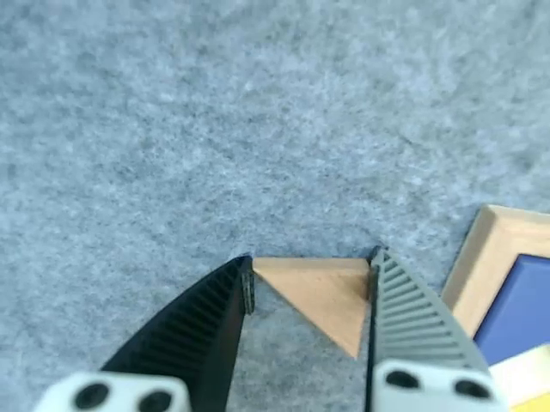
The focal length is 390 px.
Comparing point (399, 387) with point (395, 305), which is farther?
point (395, 305)

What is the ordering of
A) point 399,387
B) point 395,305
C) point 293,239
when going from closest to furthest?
1. point 399,387
2. point 395,305
3. point 293,239

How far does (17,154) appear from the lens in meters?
0.11

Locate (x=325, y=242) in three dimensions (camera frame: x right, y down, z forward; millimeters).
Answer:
(16, 12, 121)

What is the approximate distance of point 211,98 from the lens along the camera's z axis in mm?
102

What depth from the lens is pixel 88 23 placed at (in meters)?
0.10

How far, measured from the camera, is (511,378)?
0.453 feet

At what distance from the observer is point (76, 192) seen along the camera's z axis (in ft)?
0.38

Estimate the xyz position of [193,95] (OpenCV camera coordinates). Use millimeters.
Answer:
(-21, -29, 102)

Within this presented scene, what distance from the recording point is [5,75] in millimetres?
101

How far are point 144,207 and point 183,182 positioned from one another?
15 mm

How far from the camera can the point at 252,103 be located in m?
0.10

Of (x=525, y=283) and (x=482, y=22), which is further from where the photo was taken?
(x=525, y=283)

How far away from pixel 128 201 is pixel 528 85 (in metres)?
0.11

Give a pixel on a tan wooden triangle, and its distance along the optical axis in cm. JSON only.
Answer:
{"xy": [322, 293], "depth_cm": 12.1}

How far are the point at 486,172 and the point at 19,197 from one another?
5.36 inches

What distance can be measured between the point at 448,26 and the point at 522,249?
65 mm

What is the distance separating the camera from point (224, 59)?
0.10 m
